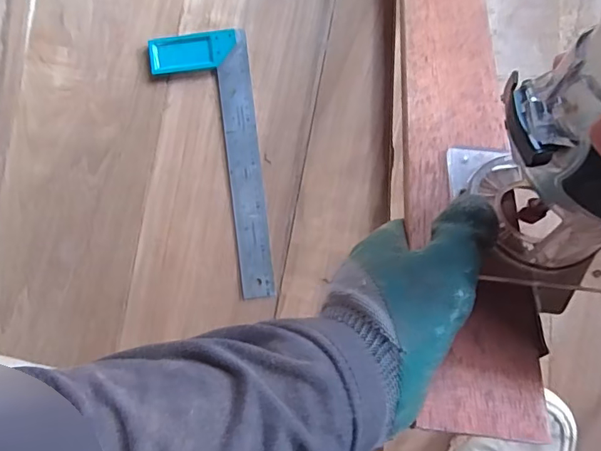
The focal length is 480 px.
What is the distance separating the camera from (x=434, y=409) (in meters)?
0.239

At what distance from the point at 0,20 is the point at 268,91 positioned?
1.113 feet

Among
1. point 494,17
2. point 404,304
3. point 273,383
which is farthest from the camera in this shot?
point 494,17

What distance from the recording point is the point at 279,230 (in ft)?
1.794

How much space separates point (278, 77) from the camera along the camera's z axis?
21.24 inches

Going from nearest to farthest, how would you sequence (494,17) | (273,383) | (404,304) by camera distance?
(273,383) < (404,304) < (494,17)

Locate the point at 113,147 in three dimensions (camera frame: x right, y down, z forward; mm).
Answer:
(-221, -92, 543)

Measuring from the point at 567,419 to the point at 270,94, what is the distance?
17.94 inches

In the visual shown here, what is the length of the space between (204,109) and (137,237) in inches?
6.60

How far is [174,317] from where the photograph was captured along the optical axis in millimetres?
550

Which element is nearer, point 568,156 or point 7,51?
point 568,156

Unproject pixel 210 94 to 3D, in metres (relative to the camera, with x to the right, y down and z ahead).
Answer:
(-0.104, -0.151, 0.539)

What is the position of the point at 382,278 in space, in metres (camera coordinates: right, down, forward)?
(0.038, 0.025, 0.231)

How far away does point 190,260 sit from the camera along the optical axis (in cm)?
54.8

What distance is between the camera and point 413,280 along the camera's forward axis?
8.96 inches

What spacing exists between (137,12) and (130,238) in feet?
0.876

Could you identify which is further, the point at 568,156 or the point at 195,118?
the point at 195,118

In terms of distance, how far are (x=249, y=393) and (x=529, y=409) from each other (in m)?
0.144

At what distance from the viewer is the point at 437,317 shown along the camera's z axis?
22.1cm

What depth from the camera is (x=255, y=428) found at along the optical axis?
0.597ft

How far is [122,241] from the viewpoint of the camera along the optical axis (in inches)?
21.46

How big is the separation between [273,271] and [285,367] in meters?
0.354
